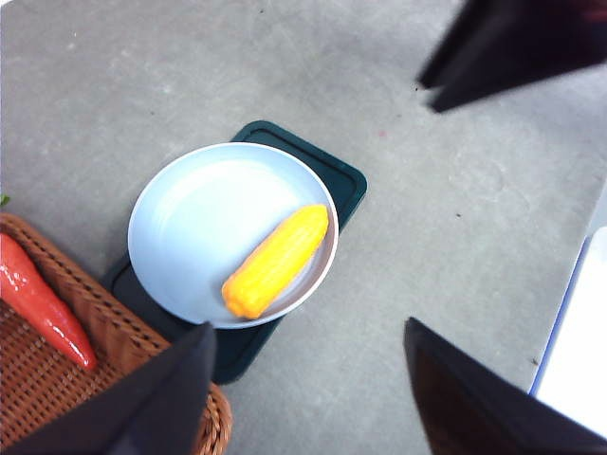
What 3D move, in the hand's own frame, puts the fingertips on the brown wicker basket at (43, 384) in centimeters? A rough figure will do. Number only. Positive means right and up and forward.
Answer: (-23, -18, 19)
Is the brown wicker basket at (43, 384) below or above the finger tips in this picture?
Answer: below
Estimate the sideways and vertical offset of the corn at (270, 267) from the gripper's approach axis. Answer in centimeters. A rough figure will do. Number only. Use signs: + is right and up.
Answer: (-4, -10)
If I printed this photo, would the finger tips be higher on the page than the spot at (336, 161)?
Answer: no
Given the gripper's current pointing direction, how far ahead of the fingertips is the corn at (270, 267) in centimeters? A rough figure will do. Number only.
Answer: 25
